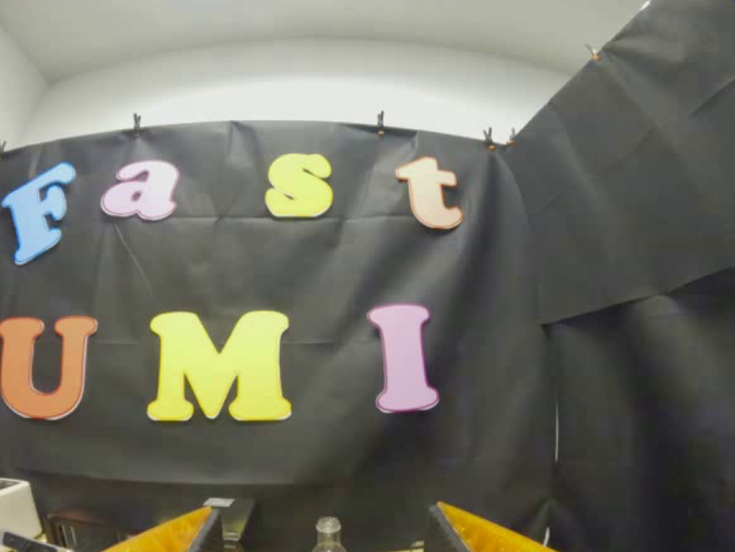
### camera to the spot at pixel 511,246 distance pls
Use a full sentence.
The estimated depth of the spot at pixel 511,246 from the camera is 124.6 cm.

### How far do you reckon the spot at pixel 420,182 is from the spot at pixel 343,212? Use a full sentence.
Measured point to point, the spot at pixel 420,182 and the spot at pixel 343,212 are 29.0 cm apart.

### Does the camera see the spot at pixel 343,212 at a greater distance than the spot at pixel 485,405? Return a boolean.
True

### How far away from the viewer does the spot at pixel 265,185 sit? Use a full sentence.
The distance from the camera to the spot at pixel 265,185 comes out to 115.7 cm.

### Please tell me whether the spot at pixel 420,182 or the spot at pixel 197,490 is farther from the camera. Use a full sentence.
From the camera's viewpoint, the farther of the spot at pixel 420,182 and the spot at pixel 197,490 is the spot at pixel 420,182.

### Determine whether the spot at pixel 434,266 is located at a distance greater than 200 cm from the camera. Return a boolean.
False

### I want to know how far the spot at pixel 511,246 is from the spot at pixel 434,266. Use a full sentence.
From the spot at pixel 511,246 to the spot at pixel 434,266 it is 29.7 cm.

